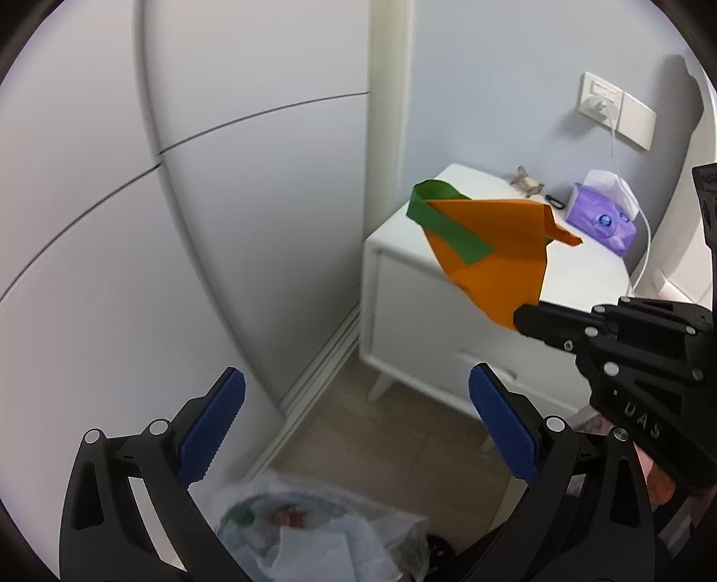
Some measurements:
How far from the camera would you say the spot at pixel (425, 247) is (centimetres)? 29.3 cm.
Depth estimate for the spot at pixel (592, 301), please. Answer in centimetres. 23.7 cm.
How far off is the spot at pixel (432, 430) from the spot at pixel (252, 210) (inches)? 25.5 in.
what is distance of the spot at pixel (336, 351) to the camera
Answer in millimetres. 707 mm.
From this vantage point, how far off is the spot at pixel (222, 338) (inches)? 12.2 in.
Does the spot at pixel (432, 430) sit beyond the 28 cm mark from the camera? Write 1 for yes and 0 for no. 1
